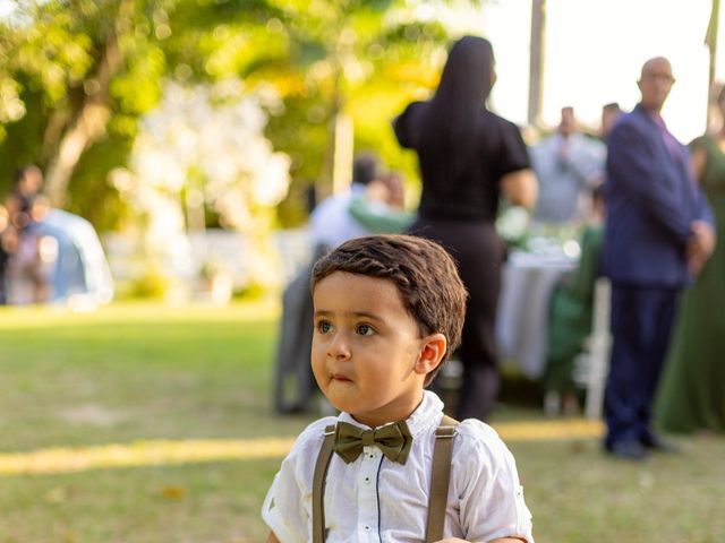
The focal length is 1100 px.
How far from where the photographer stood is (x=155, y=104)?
17.7m

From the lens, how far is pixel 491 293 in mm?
4520

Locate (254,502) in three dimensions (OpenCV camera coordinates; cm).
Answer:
(-43, 93, 440)

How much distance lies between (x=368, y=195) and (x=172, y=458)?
270 centimetres

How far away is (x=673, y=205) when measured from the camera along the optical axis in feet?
16.8

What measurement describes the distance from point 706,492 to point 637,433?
73 centimetres

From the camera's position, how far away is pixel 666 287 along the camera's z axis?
5246 millimetres

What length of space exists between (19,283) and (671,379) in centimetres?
1038

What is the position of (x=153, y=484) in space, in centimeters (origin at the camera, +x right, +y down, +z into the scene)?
(-89, 91, 469)

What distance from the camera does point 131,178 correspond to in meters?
17.4

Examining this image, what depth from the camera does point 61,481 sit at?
187 inches

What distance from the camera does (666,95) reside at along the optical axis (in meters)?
5.22

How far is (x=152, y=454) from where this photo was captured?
5.35 m

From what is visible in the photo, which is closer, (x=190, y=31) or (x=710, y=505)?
(x=710, y=505)

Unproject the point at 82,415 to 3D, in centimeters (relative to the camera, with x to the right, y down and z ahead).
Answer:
(-165, 85, 648)

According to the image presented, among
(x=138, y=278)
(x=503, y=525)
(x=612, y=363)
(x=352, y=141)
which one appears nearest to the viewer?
(x=503, y=525)

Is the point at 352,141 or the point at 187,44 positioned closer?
the point at 187,44

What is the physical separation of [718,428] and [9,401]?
14.1 ft

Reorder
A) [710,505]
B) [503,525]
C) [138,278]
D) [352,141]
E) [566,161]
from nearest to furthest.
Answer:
1. [503,525]
2. [710,505]
3. [566,161]
4. [138,278]
5. [352,141]

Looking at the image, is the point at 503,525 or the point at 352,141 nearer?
the point at 503,525

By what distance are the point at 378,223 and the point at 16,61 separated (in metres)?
3.03

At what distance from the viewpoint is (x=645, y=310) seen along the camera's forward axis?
207 inches

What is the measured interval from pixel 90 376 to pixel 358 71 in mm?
15151
